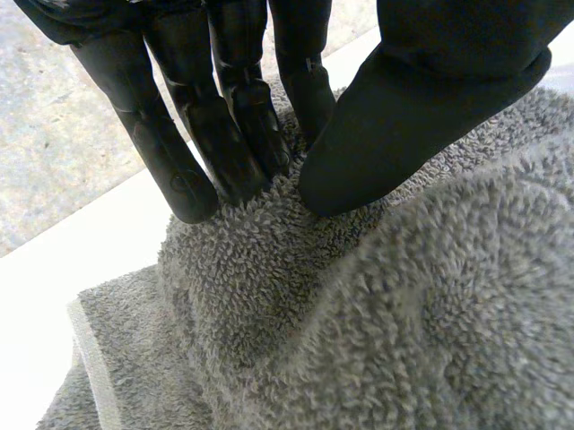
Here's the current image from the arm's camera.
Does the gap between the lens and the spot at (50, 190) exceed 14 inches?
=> yep
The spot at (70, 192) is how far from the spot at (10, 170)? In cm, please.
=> approximately 7.6 centimetres
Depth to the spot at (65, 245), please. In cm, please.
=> approximately 45.0 centimetres
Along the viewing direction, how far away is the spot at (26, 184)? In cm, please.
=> approximately 49.3 centimetres
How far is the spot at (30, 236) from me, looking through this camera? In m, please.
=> approximately 0.510 metres
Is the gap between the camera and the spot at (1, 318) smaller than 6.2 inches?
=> nope
